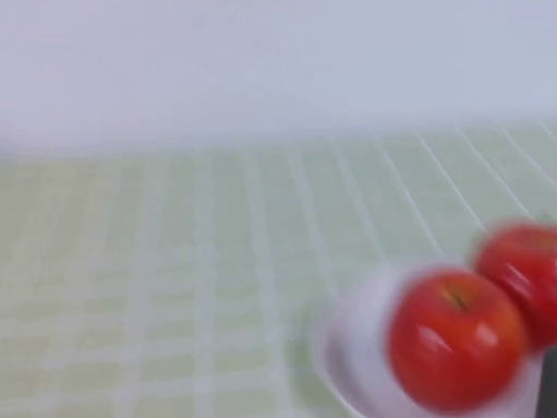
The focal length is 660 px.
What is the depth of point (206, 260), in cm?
57.8
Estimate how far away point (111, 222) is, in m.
0.653
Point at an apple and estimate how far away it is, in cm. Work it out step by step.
Pixel: (456, 337)
Opposite edges: (413, 398), (494, 284)
Span in pixels = √((494 − 413)² + (398 − 284)²) = 140 px
Actual span ≈ 8.0 cm
Depth = focal length × actual span / span in pixels = 660 × 8.0 / 140 = 37.7 cm
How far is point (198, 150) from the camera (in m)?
0.803
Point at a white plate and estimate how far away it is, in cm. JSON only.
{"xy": [349, 362], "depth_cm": 43.6}
